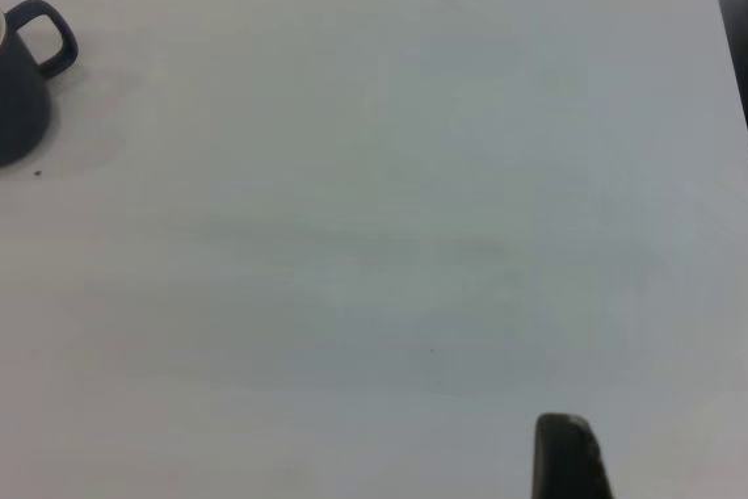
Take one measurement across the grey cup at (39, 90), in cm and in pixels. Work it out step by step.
Real span ≈ 9.6 cm
Opposite edges: (39, 0), (39, 143)
Span in pixels = 143 - 0 = 143 px
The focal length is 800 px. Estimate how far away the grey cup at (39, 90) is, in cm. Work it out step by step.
Distance from the camera = focal length · real span / span in pixels = 800 · 9.6 / 143 = 53.7 cm
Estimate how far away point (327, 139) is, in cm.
58.0
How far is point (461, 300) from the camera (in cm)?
52.0
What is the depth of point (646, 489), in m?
0.47
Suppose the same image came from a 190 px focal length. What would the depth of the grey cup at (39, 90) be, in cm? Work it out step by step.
Distance from the camera = focal length · real span / span in pixels = 190 · 9.6 / 143 = 12.8 cm
